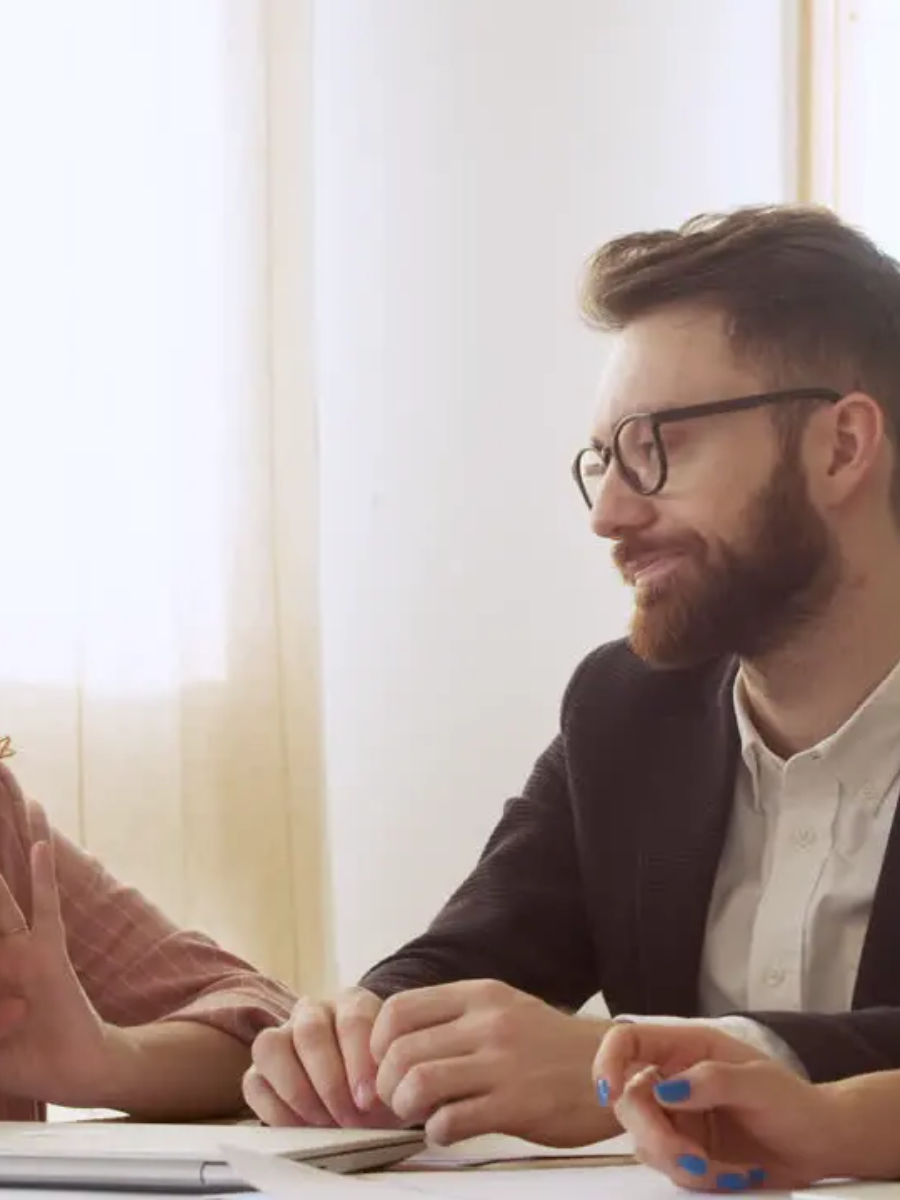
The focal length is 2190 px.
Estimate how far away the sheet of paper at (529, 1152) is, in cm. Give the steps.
Opposite edges: (399, 1165), (633, 1158)
Physical span: about 13.7 cm
Span in the image = sqrt((633 - 399)^2 + (1165 - 1158)^2) = 234 px
Depth = focal length * physical span / span in the image = 2190 * 13.7 / 234 = 128.2 cm
